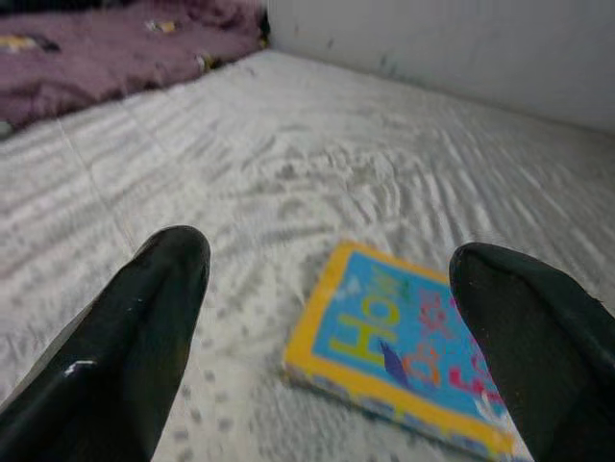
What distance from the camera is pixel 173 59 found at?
2.626ft

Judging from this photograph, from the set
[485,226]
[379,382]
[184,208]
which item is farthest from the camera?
[485,226]

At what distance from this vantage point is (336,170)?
56.0cm

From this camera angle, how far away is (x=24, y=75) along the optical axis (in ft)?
1.709

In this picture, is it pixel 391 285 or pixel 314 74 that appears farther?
pixel 314 74

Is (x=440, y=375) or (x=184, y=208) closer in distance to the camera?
(x=440, y=375)

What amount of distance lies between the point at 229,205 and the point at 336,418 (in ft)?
0.838

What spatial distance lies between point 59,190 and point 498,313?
422mm

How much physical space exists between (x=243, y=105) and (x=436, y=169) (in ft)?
1.215

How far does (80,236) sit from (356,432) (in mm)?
271

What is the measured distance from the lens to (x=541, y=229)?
0.539 meters

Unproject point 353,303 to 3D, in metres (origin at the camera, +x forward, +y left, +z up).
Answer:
(0.315, -0.034, -0.058)

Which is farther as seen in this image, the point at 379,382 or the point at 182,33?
the point at 182,33

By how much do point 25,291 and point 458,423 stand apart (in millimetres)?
304

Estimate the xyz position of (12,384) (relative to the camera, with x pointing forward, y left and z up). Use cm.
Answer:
(21.6, 16.6, -8.4)

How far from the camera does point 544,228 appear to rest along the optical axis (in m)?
0.545

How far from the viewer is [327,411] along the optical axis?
0.240m

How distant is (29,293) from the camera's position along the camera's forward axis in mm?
271

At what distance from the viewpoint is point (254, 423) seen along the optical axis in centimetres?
22.5

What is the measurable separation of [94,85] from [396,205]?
480 mm

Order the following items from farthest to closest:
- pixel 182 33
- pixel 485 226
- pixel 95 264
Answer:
pixel 182 33 → pixel 485 226 → pixel 95 264

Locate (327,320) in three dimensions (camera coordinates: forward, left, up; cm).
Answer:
(29.3, -1.2, -6.6)

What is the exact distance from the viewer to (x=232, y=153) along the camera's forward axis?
53.8 centimetres
